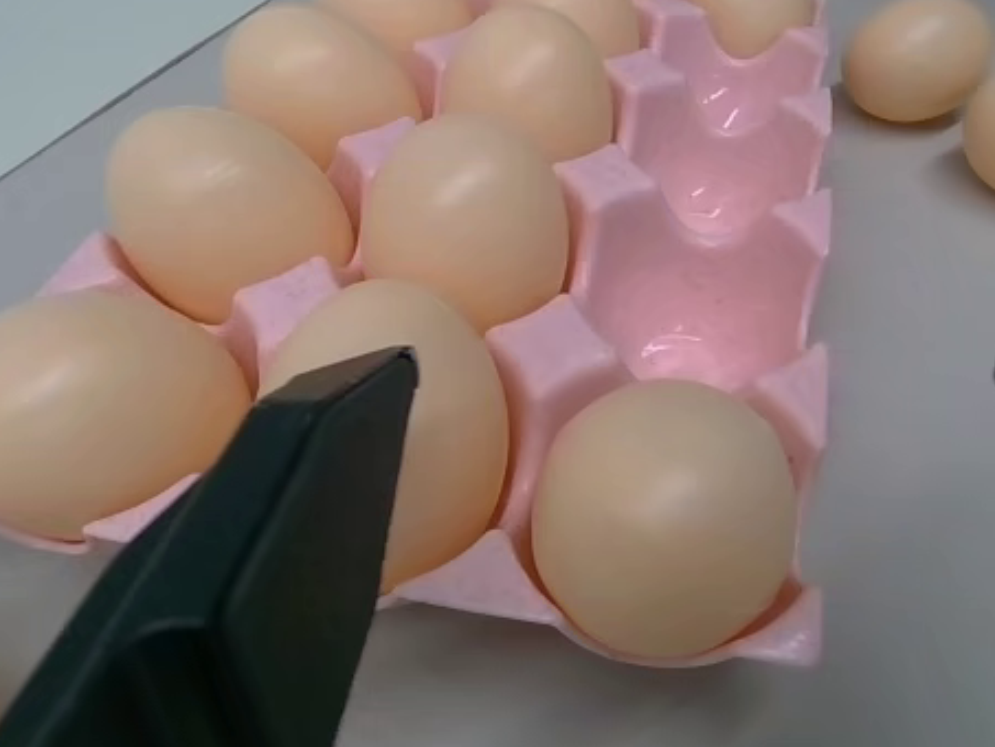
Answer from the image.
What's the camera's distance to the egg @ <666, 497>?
11.5 centimetres

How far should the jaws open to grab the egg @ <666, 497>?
3.7 centimetres

